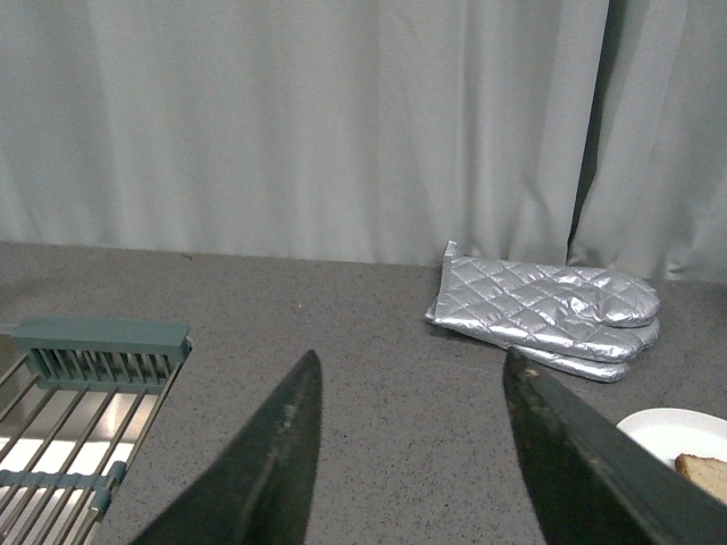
**Question:** Figure out the distance from the fingertips to the bread. [meters] No need to be exact.
**Answer:** 0.41 m

